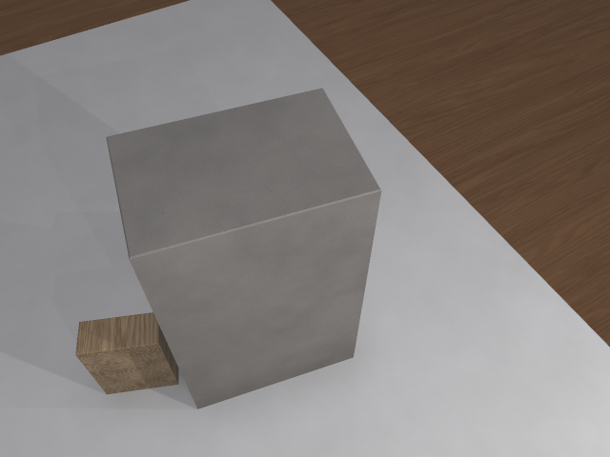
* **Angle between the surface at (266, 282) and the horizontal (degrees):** 90
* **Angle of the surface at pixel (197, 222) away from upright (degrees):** 90
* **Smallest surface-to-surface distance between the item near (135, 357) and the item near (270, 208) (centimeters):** 0.5
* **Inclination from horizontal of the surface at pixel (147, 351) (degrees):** 90
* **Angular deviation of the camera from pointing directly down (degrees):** 37
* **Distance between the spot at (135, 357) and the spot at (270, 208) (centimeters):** 18.3
